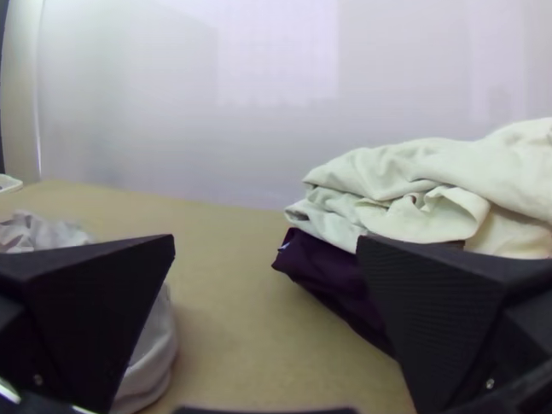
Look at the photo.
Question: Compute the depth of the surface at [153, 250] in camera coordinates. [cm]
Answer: around 8.8 cm

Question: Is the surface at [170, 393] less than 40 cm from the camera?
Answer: yes

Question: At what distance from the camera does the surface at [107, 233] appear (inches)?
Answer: around 17.9 in

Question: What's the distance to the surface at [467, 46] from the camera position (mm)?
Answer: around 485 mm

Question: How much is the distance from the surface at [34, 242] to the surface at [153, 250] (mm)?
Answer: around 356 mm

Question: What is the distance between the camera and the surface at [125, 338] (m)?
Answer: around 0.070 m

